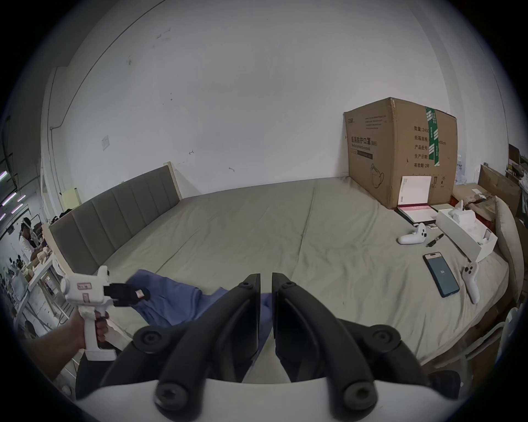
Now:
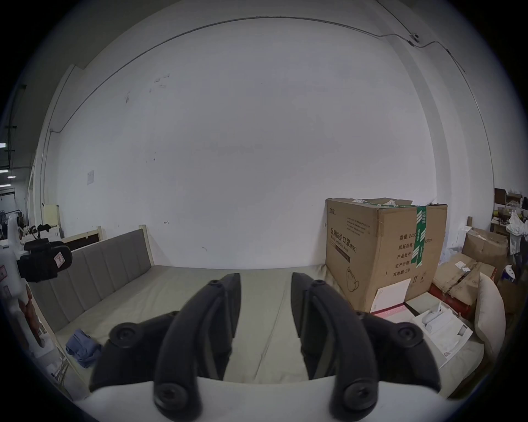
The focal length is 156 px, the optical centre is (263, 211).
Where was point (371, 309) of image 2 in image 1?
[399, 200]
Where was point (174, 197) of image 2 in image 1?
[197, 127]
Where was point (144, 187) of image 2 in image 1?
[165, 127]
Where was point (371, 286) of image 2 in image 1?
[396, 172]
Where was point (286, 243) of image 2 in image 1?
[310, 155]
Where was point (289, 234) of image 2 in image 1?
[312, 145]
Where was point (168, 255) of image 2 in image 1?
[196, 185]
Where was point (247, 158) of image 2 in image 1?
[264, 80]
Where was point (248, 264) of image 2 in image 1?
[275, 179]
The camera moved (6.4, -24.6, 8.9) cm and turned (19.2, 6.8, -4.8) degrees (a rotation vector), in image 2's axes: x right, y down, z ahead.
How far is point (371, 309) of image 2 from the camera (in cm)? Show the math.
Same point in image 1: (399, 200)
Lens distortion: too large to triangulate
Depth ~ 49.8 cm
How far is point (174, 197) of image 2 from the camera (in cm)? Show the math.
Same point in image 1: (197, 127)
Lens distortion: too large to triangulate
Depth ~ 110.9 cm
